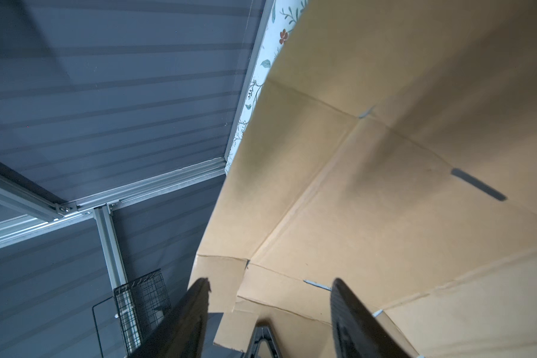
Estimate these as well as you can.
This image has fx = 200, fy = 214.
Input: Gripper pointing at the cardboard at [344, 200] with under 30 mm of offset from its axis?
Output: no
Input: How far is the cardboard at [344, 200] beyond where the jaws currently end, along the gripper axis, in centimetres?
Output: Around 4.5 cm to go.
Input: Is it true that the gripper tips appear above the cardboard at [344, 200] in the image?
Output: No.
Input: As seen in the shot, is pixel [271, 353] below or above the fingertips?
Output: Pixel [271, 353] appears below the fingertips in the shot.
